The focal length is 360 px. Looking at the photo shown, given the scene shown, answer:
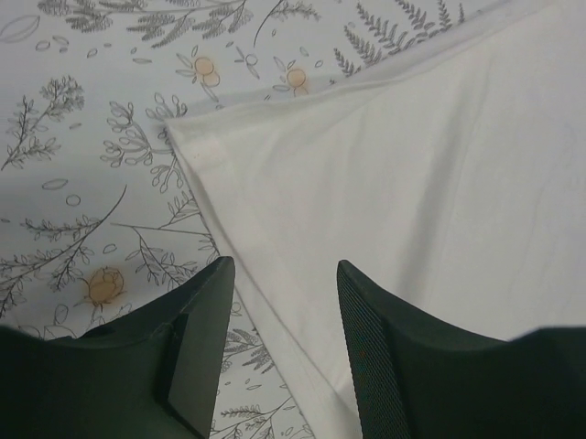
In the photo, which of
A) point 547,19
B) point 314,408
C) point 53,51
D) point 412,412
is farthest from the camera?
point 547,19

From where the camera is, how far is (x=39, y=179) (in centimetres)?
17.7

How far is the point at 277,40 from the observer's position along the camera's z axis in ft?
0.724

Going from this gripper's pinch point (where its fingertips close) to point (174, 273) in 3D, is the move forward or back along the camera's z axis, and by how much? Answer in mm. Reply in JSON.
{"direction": "forward", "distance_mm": 54}

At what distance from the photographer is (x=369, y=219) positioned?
0.826ft

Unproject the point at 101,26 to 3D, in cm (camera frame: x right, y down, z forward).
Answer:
(-9.6, -10.2, 18.4)

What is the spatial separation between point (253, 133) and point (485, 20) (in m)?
0.222

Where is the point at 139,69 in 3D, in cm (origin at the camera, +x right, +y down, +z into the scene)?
(-7.9, -8.3, 19.2)

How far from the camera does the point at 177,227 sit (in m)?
0.203

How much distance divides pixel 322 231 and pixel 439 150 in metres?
0.117

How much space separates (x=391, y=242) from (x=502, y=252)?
119 millimetres

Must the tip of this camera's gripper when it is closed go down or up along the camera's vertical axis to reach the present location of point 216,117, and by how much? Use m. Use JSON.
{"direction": "up", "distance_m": 0.079}

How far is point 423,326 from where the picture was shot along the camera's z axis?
0.258 feet

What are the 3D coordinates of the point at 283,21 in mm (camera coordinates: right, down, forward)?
(-1, -125, 221)

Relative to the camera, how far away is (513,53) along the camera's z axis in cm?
30.0

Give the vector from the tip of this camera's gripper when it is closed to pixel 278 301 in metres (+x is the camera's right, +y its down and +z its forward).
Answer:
(-0.003, 0.032, 0.079)

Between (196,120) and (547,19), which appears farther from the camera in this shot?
(547,19)

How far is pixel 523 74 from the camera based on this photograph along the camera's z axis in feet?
1.002

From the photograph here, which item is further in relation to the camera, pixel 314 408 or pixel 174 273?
pixel 314 408

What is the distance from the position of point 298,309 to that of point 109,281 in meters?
0.114

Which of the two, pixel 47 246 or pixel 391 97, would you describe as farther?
pixel 391 97

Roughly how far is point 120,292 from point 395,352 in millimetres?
168

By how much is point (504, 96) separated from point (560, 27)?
0.323ft

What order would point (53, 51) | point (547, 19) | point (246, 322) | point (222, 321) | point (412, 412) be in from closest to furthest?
point (412, 412)
point (222, 321)
point (53, 51)
point (246, 322)
point (547, 19)

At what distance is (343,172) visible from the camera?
24.2 centimetres

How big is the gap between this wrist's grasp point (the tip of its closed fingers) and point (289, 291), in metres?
0.086

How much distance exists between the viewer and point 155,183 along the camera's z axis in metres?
0.197
